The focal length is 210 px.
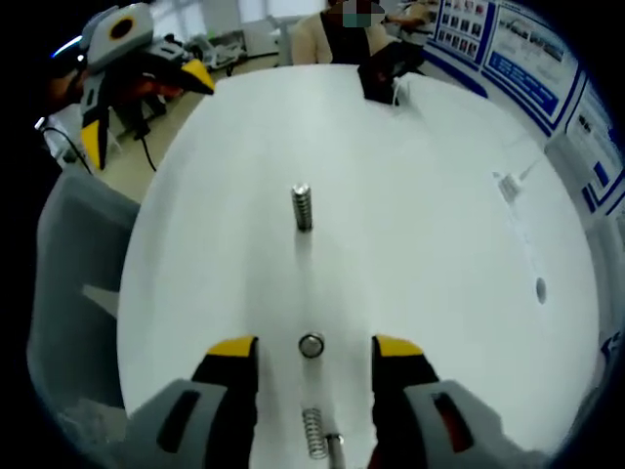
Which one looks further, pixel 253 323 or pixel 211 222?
pixel 211 222

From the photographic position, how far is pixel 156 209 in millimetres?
221

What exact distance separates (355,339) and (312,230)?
0.360ft

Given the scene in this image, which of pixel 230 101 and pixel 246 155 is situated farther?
pixel 230 101

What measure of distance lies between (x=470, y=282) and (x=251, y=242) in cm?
23.4

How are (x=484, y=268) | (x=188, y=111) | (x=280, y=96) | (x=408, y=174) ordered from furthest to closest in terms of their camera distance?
(x=188, y=111), (x=280, y=96), (x=408, y=174), (x=484, y=268)

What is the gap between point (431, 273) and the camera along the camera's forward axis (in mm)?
178

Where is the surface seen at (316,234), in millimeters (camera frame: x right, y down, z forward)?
(1, -8, 199)

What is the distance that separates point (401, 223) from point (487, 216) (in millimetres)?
145

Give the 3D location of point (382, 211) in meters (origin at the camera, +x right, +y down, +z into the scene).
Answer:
(0.071, -0.032, 0.209)

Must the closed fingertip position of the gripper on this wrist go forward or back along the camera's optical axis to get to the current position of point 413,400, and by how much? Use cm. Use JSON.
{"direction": "back", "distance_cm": 7.7}

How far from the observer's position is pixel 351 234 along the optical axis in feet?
0.65

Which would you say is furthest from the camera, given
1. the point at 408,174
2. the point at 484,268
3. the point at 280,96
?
the point at 280,96

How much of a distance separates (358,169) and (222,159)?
0.616ft

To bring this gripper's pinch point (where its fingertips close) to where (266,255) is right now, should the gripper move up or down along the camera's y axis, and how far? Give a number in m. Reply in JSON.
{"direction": "up", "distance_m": 0.049}

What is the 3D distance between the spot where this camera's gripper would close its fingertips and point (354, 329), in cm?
4.6

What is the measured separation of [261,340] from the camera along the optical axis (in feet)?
0.51

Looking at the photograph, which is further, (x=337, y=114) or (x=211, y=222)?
(x=337, y=114)

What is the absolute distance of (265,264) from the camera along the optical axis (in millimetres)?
186

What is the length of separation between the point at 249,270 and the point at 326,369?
0.369 feet

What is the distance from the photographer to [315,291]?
0.17 meters

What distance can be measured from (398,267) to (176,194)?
0.29 meters

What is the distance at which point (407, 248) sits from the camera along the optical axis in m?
0.19

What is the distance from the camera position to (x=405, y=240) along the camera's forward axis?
193 millimetres

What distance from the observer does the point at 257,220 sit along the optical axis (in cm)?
20.7

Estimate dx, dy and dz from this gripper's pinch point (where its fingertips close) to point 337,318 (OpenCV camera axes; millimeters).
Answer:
(14, 2, 39)

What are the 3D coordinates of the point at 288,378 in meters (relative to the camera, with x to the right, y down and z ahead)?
(-0.022, 0.113, 0.142)
